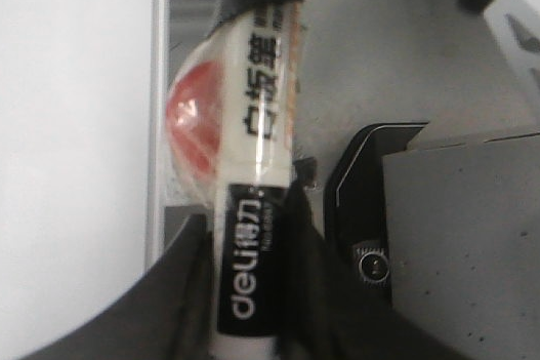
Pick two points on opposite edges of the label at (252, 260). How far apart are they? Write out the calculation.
True span ≈ 2.9 cm
Endpoints: (248, 335), (256, 186)
Span in the image = √((256 - 248)² + (335 - 186)²) = 149 px
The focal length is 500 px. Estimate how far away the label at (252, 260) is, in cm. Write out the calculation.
Distance = focal length × true span / span in the image = 500 × 2.9 / 149 = 9.7 cm
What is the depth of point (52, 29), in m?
0.30
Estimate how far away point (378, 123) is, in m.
0.98
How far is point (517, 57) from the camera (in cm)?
43.2
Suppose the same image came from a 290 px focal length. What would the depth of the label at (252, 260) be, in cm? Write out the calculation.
Distance = focal length × true span / span in the image = 290 × 2.9 / 149 = 5.6 cm
